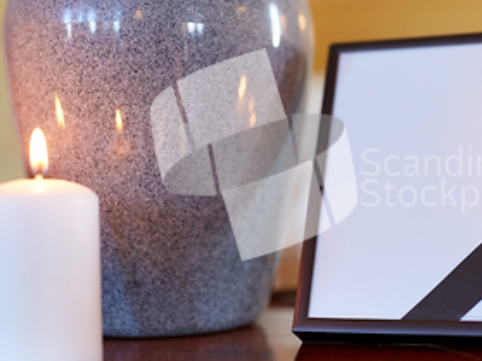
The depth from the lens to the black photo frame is 600 millimetres.
